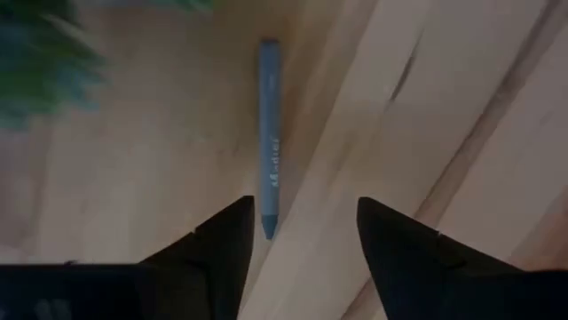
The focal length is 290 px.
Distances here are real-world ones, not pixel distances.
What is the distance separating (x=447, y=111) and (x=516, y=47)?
0.034 meters

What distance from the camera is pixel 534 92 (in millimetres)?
119

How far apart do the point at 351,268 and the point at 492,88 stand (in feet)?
0.341

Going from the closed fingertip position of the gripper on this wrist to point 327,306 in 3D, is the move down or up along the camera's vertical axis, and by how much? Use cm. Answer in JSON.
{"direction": "down", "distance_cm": 5.8}

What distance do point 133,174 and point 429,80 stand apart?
138 mm

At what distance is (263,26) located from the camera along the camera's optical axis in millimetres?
113

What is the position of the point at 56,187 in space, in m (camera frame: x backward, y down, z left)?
(-0.137, 0.012, 0.110)

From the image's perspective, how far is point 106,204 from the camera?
0.139m

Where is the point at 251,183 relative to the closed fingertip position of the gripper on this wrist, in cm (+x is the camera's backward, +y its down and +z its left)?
(-2.4, -0.9, 2.6)

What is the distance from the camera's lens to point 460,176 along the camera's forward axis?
131 millimetres

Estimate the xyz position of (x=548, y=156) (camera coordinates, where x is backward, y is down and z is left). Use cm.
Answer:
(-12.7, -0.3, -11.7)

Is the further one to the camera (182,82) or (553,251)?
(553,251)

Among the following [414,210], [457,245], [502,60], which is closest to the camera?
[457,245]

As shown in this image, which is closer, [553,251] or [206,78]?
[206,78]

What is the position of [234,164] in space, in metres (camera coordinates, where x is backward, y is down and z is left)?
(-0.131, 0.001, 0.023)

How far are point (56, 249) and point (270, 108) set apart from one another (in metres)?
0.133

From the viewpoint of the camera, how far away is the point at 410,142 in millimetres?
126

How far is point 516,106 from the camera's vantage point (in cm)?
12.1

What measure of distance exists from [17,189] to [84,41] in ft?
0.267

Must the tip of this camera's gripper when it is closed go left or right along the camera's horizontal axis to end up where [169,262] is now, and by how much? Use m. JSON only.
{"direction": "left", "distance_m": 0.034}

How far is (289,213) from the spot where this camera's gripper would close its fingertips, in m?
0.031

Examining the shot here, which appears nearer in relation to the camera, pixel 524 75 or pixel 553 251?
pixel 524 75

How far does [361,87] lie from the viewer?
12.0 cm

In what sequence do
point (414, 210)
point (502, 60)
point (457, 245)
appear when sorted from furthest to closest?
point (414, 210), point (502, 60), point (457, 245)

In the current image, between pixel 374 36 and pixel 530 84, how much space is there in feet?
0.226

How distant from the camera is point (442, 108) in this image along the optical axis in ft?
0.399

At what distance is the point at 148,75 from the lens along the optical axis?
0.394ft
